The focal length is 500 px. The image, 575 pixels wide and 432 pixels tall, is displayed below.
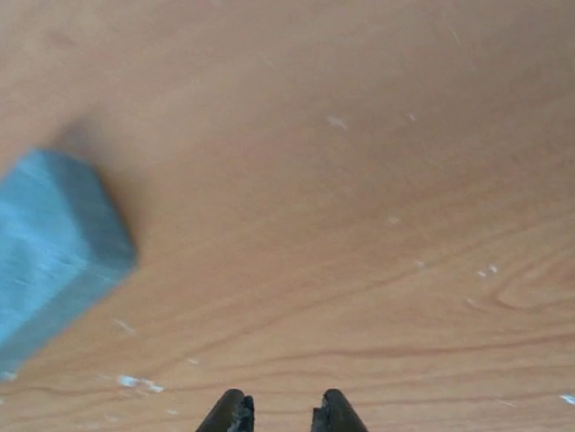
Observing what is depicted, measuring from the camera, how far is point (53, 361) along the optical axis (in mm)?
248

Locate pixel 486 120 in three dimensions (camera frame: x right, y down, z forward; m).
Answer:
(0.071, -0.034, 0.181)

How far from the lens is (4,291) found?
22.0 centimetres

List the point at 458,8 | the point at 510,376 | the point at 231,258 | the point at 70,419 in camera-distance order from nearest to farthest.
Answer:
the point at 510,376
the point at 458,8
the point at 231,258
the point at 70,419

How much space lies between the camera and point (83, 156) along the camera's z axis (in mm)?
255

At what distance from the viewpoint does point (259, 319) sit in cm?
20.6

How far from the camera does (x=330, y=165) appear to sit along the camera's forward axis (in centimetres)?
20.2

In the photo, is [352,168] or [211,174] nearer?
[352,168]

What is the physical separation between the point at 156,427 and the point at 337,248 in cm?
11.7

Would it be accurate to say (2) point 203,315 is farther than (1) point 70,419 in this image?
No

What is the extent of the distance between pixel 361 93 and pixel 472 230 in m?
0.069

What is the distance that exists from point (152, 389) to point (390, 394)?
0.109m

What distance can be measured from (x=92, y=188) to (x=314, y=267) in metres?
0.116

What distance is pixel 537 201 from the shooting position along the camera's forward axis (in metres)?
0.171

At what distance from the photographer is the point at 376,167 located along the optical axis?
194 millimetres

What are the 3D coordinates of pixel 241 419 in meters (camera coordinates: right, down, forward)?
(-0.007, 0.032, 0.077)

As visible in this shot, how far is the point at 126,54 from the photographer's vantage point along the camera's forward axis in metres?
0.250

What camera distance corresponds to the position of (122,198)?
0.242m

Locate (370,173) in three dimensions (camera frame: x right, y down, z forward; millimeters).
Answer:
(32, -16, 195)

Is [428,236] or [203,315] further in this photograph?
[203,315]

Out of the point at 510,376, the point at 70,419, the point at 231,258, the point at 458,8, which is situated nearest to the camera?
the point at 510,376

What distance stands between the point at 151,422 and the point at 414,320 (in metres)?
0.129

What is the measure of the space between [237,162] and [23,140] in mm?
138
